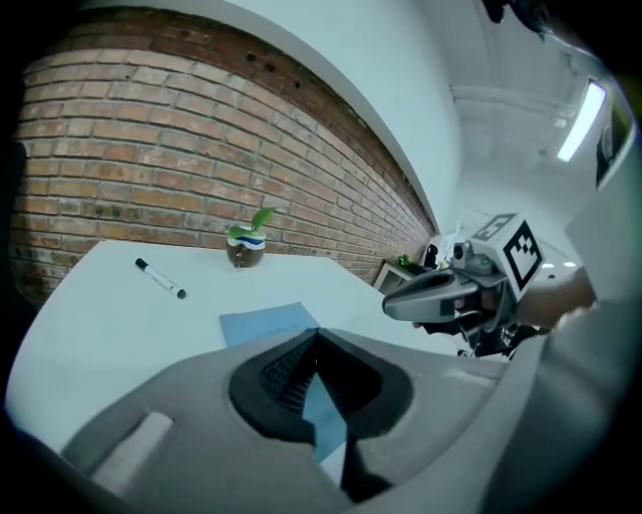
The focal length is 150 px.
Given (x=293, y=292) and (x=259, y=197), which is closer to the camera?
(x=293, y=292)

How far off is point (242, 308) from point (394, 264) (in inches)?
53.98

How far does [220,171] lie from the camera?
39.5cm

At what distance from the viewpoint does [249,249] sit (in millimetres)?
339

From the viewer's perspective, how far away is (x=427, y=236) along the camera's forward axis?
2.237 meters

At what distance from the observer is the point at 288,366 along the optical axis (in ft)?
0.238

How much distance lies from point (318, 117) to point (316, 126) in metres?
0.041

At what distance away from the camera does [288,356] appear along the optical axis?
73 millimetres

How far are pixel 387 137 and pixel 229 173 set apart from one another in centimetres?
75.2

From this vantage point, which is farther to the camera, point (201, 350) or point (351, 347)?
point (201, 350)

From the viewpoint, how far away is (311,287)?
0.398m

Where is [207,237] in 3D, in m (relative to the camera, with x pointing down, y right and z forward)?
(-0.058, -0.377, 0.454)

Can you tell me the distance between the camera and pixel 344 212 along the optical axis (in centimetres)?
80.3

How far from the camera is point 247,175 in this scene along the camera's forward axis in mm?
452

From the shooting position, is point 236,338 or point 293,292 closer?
point 236,338

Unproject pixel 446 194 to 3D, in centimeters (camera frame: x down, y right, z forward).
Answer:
(-83.5, 180.2, 164.7)

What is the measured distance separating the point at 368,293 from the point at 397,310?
351 millimetres

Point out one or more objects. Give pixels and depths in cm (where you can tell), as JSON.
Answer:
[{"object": "notebook", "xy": [266, 323], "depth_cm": 21.9}, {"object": "marker", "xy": [159, 279]}]
